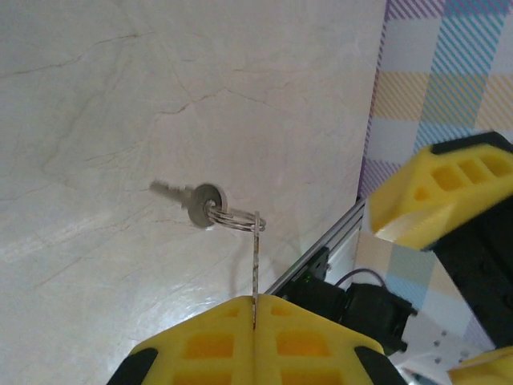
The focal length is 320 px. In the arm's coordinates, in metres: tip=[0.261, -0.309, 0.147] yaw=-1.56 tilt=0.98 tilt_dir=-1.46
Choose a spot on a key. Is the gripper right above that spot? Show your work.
Key: at (195, 200)
Where the gripper would land: (45, 213)
Error right in the picture: about 0.104 m
Error up in the picture: about -0.028 m (measured in the arm's xy plane; from this camera angle, the point appears above the landing spot)
Picture right, in the arm's axes = (cos(yaw), sin(yaw)) = (cos(-1.56), sin(-1.56)) = (0.011, -1.000)
Picture up, in the arm's axes = (-sin(yaw), cos(yaw)) = (1.000, 0.011)
Move = error right * picture right + error up * picture up = 0.104 * (0.011, -1.000) + (-0.028) * (1.000, 0.011) = (-0.027, -0.104) m
New position = tip + move = (0.261, -0.309) + (-0.027, -0.104) = (0.234, -0.413) m
Distance to move = sqrt((-0.027)^2 + (-0.104)^2) = 0.107 m
Lined up (within 0.02 m)? 0.107 >= 0.02, so no
